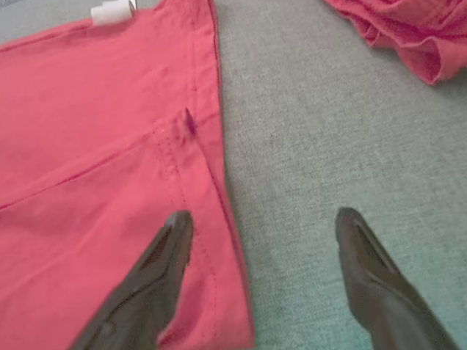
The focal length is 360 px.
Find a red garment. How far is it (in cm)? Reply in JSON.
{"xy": [24, 159], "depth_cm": 18.5}
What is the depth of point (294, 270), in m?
0.139
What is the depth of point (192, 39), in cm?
21.6
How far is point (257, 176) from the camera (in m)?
0.161
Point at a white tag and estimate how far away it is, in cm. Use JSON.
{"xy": [112, 12], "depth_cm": 23.1}
